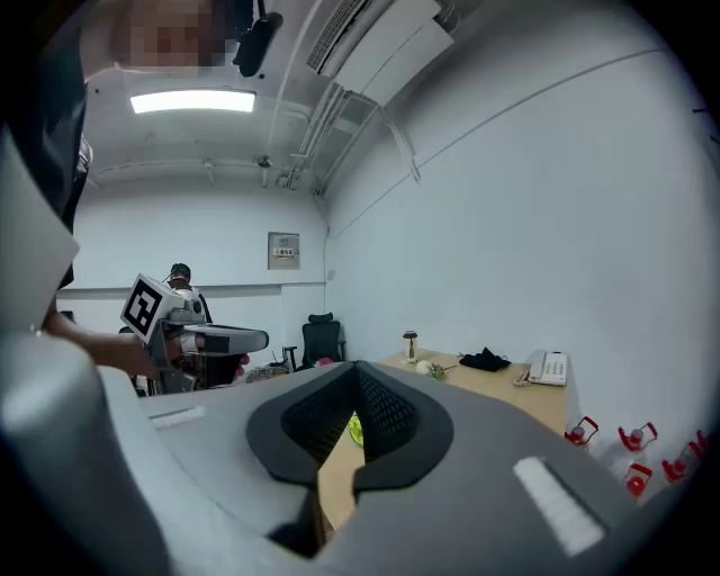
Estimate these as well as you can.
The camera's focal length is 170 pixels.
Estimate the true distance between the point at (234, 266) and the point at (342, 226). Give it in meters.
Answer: 1.66
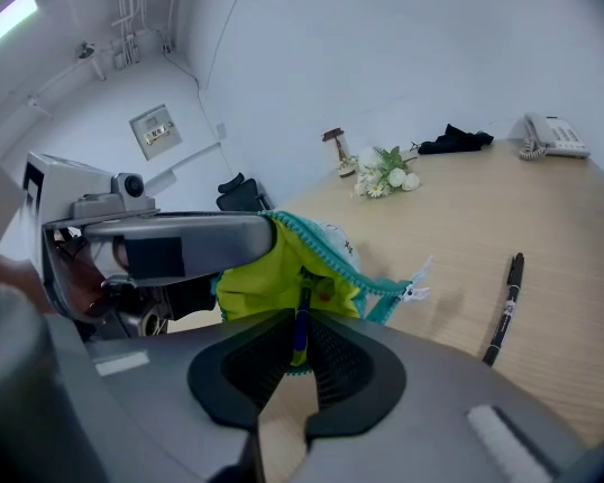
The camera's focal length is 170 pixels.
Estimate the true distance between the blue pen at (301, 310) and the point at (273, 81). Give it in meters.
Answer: 1.35
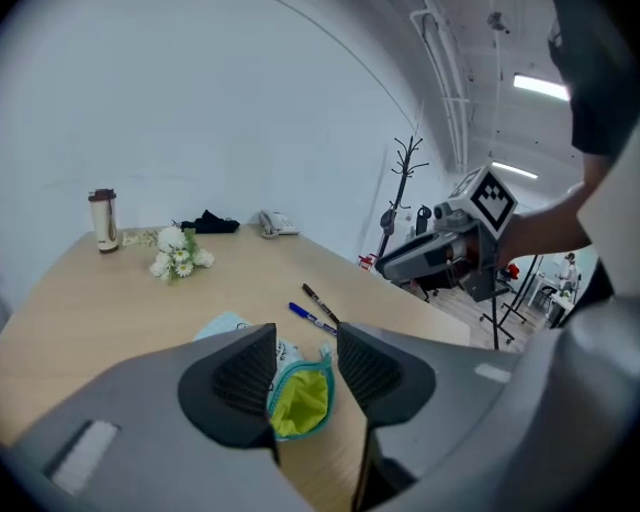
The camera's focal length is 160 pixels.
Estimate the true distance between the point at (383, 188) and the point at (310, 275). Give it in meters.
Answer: 1.66
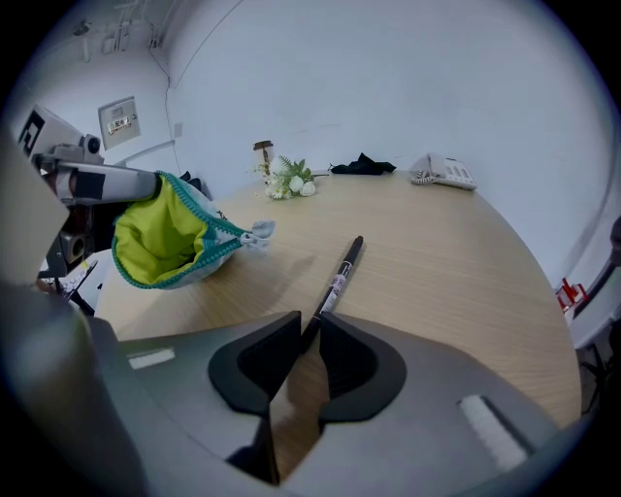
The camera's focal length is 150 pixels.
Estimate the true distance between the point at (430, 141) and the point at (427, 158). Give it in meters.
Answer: 0.09
